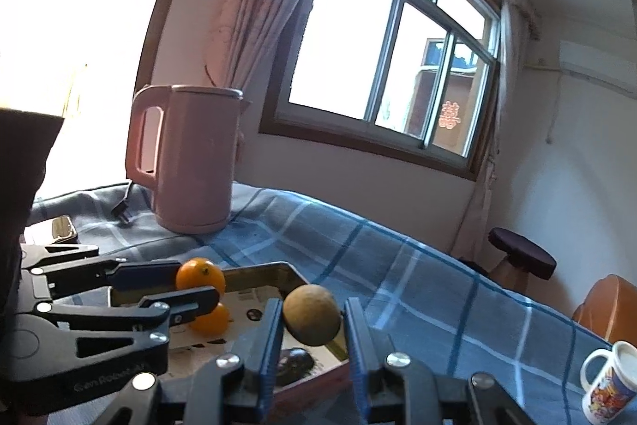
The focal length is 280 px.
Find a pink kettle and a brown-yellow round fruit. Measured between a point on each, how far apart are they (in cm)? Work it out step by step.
Pink kettle: pixel (189, 183), depth ≈ 40.1 cm
Brown-yellow round fruit: pixel (310, 307), depth ≈ 10.8 cm
Difference in the image plane ≈ 21.4 cm
Depth difference = 40.1 − 10.8 = 29.3 cm
Straight-line distance = √(difference in the image plane² + depth difference²) = √(21.4² + 29.3²) = 36.3 cm
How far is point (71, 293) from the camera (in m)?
0.123
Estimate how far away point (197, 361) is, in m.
0.218
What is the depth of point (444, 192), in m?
1.970
